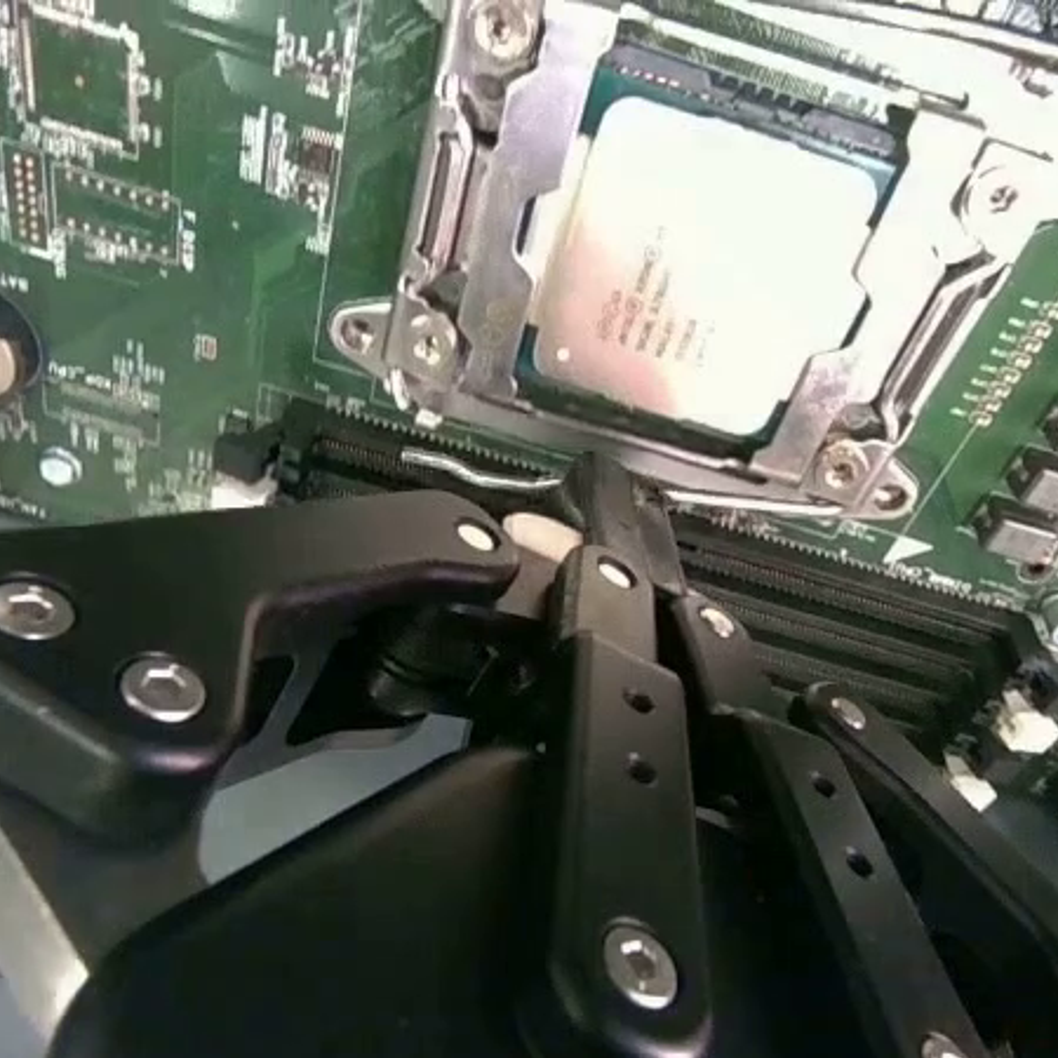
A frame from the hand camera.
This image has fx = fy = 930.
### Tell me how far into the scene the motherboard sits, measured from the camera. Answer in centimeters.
14.9 cm

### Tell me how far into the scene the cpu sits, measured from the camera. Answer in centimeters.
13.0 cm

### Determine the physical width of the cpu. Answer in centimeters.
4.5 cm

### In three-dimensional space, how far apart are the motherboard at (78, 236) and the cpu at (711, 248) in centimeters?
10.1 cm

